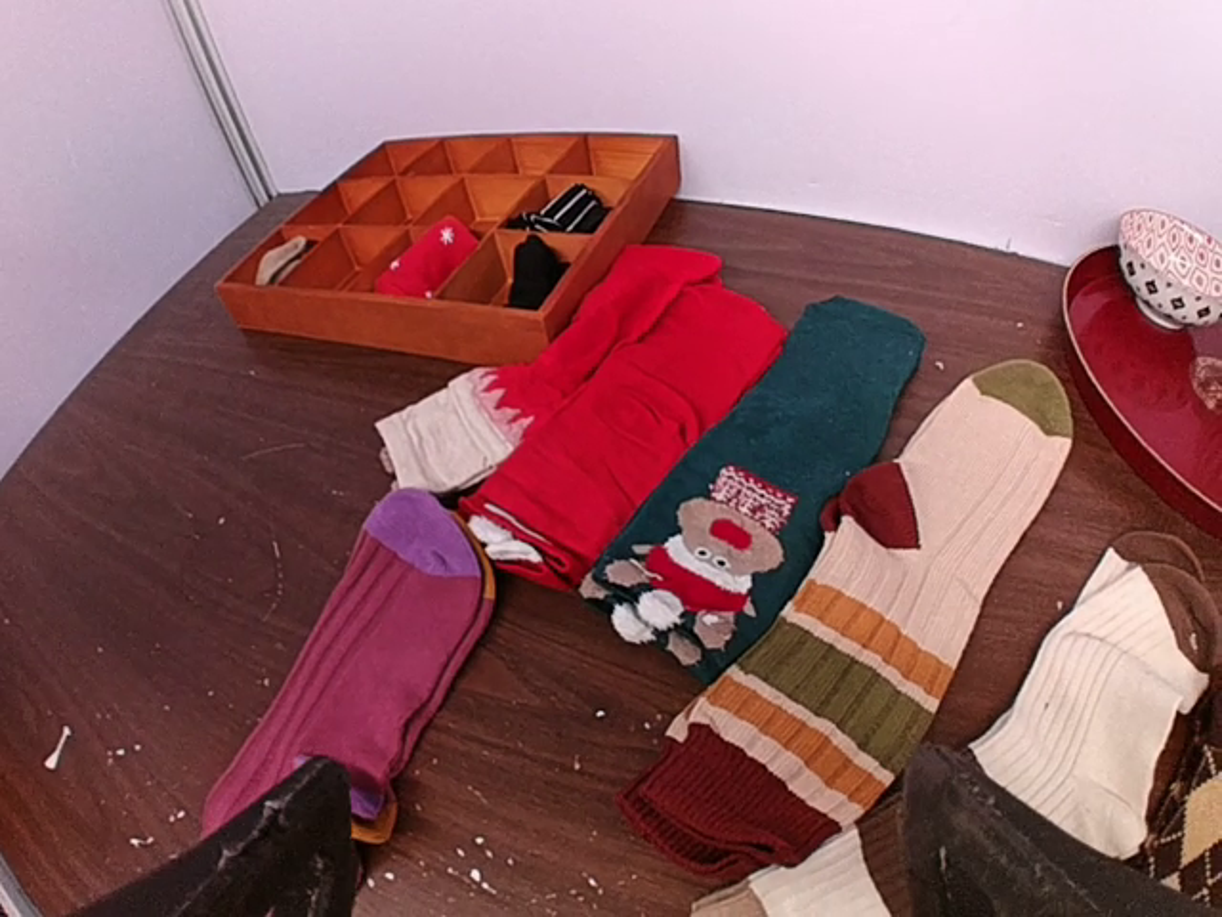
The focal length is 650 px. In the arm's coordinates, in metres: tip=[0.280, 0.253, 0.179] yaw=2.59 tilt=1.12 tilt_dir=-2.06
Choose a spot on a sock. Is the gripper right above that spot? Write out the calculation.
Sock: pixel (694, 581)
Spot straight below the gripper: (682, 869)
Error right in the picture ≈ 0.012 m
Error up in the picture ≈ 0.129 m
Picture right, in the arm's axes = (cos(yaw), sin(yaw)) = (cos(2.59), sin(2.59)) = (-0.852, 0.524)
Picture up, in the arm's axes = (-sin(yaw), cos(yaw)) = (-0.524, -0.852)
Move = error right · picture right + error up · picture up = 0.012 · (-0.852, 0.524) + 0.129 · (-0.524, -0.852) = (-0.078, -0.104) m
Goal = tip + move = (0.280, 0.253) + (-0.078, -0.104) = (0.202, 0.149) m
Distance to move = √((-0.078)² + (-0.104)²) = 0.130 m
Lined up (within 0.02 m)? 0.130 ≥ 0.02, so no
